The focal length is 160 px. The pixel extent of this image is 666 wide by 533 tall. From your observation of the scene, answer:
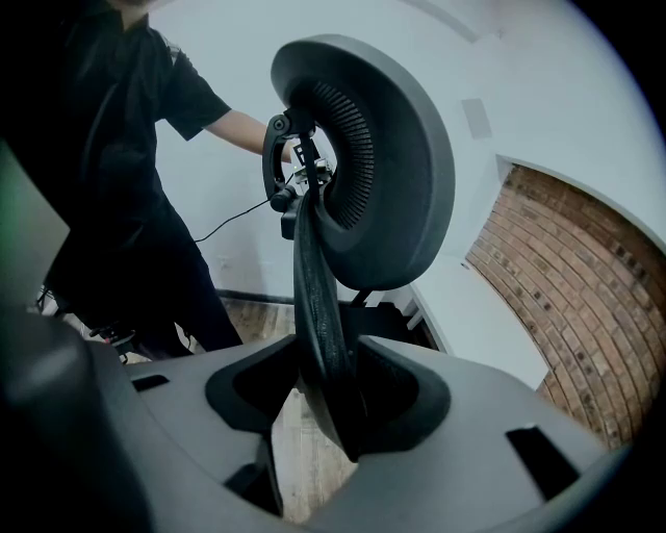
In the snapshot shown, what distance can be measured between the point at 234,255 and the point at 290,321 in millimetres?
630

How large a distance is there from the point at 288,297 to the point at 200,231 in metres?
0.78

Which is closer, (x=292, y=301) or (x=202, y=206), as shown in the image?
(x=202, y=206)

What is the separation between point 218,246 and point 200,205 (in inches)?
10.85

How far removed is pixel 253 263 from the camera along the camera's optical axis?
0.99m

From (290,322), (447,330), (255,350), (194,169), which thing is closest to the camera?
(255,350)

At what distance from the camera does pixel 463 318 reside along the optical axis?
444 mm

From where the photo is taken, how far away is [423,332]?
3.774 ft

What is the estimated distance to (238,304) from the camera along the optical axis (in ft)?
3.75

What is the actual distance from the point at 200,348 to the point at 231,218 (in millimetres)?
910

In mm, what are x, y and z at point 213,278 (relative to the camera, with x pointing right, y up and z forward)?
(-882, -121, 1038)

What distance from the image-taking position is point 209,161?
1.986 ft

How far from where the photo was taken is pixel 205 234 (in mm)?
831

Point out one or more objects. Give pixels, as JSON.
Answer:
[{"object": "headrest", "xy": [386, 157]}]

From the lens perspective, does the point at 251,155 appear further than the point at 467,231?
No

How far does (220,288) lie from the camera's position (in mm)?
1101

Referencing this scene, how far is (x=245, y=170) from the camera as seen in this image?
0.66 metres

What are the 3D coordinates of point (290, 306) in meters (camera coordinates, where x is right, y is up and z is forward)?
(-0.320, -0.361, 1.245)
